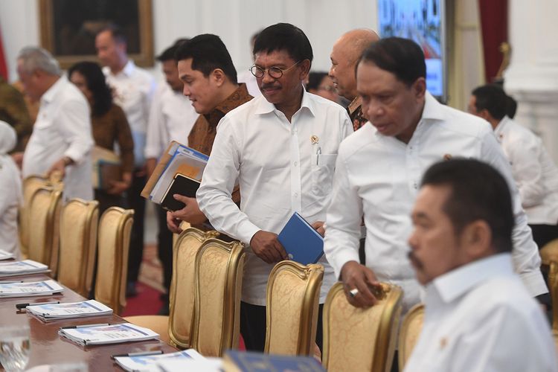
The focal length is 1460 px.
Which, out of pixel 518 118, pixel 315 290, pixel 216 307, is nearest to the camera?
pixel 315 290

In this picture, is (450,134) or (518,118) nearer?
(450,134)

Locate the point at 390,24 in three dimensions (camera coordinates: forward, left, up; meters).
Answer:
(10.42, -0.79, 1.15)

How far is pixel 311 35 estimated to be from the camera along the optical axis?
50.4 feet

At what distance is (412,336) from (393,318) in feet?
0.84

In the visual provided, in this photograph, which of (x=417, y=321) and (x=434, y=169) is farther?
(x=417, y=321)

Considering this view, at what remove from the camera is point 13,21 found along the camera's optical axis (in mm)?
16040

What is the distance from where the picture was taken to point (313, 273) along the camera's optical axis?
4.43 metres

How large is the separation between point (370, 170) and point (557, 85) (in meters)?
5.94

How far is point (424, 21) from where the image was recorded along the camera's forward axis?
31.1 ft

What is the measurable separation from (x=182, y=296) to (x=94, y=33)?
35.3ft

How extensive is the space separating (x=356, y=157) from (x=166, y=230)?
5.83 meters

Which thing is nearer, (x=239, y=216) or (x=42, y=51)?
(x=239, y=216)

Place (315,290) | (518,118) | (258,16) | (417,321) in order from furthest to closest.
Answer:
(258,16)
(518,118)
(315,290)
(417,321)

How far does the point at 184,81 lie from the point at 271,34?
83cm

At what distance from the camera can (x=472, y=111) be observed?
8.97 meters

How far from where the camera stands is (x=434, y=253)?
108 inches

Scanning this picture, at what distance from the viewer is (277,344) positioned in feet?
15.3

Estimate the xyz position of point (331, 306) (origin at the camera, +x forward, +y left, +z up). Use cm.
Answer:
(420, -15, -35)

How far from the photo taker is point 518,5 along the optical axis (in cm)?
1060

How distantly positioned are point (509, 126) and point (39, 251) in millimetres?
2842

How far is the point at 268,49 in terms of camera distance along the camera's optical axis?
5114mm

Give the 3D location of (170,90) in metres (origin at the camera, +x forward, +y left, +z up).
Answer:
(10.25, 0.76, 0.67)
